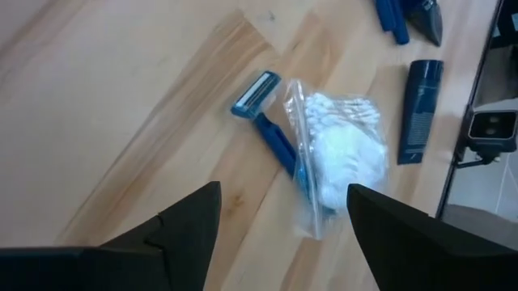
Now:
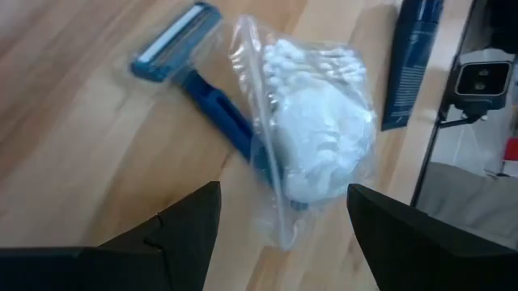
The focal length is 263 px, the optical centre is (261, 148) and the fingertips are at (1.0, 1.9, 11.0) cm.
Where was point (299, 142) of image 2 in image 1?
[328, 162]
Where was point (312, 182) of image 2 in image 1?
[337, 192]
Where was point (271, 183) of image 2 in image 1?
[308, 191]
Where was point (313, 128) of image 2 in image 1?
[339, 154]
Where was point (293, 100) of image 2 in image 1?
[325, 133]
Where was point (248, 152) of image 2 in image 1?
[292, 168]
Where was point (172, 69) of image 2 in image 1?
[252, 111]
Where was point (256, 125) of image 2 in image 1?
[300, 148]
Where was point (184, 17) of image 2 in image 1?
[259, 80]
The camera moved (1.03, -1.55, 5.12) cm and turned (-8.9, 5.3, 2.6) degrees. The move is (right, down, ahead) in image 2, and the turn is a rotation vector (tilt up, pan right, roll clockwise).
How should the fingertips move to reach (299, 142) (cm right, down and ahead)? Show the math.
In image 1: (328, 162)
Lens distortion: small
Corrected for the turn = (328, 162) rotated by (8.9, -5.3, -2.6) degrees = (302, 119)
Shift in y = 119 - 142 = -23 px
Pixels from centre = 119 - 148 = -29 px
Depth = (focal length * move down - pixels from centre * move ahead) / shift = (263 * (-1.55) - (-29) * 5.12) / (-23) = (-407.65 - (-148.48)) / (-23) = -259.17 / (-23) = 11.3 cm
Right of the camera = (x - centre x) * depth / focal length = (299 - 261) * 11.3 / 263 = 1.6 cm
Down from the camera = (y - centre y) * depth / focal length = (142 - 148) * 11.3 / 263 = -0.3 cm
From the fingertips = (right, down, depth) - fingertips = (1.6, -0.3, 11.3) - (1.0, 1.9, 11.0) = (0.6, -2.2, 0.3) cm
Between the fingers? no
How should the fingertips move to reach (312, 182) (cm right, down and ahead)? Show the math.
In image 1: (337, 192)
Lens distortion: small
Corrected for the turn = (337, 192) rotated by (8.9, -5.3, -2.6) degrees = (311, 147)
Shift in y = 147 - 182 = -35 px
Pixels from centre = 147 - 148 = -1 px
Depth = (focal length * move down - pixels from centre * move ahead) / shift = (263 * (-1.55) - (-1) * 5.12) / (-35) = (-407.65 - (-5.12)) / (-35) = -402.53 / (-35) = 11.5 cm
Right of the camera = (x - centre x) * depth / focal length = (312 - 261) * 11.5 / 263 = 2.2 cm
Down from the camera = (y - centre y) * depth / focal length = (182 - 148) * 11.5 / 263 = 1.5 cm
From the fingertips = (right, down, depth) - fingertips = (2.2, 1.5, 11.5) - (1.0, 1.9, 11.0) = (1.2, -0.4, 0.5) cm
Between the fingers? maybe
